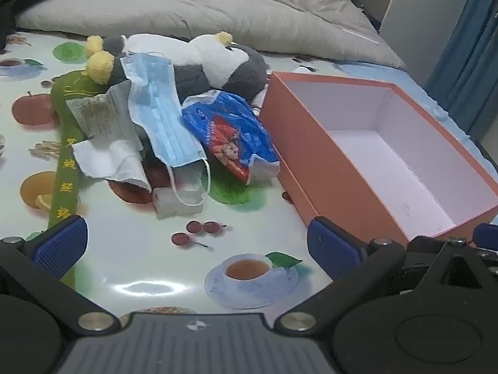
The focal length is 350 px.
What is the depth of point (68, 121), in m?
0.465
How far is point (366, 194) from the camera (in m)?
0.340
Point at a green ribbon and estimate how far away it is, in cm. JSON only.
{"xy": [66, 168], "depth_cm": 40.1}
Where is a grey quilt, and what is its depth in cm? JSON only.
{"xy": [199, 3], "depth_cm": 86.1}
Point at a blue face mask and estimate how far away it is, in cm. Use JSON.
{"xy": [160, 108], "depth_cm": 47.8}
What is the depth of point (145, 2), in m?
0.829
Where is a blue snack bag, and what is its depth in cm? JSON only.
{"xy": [229, 134], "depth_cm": 47.0}
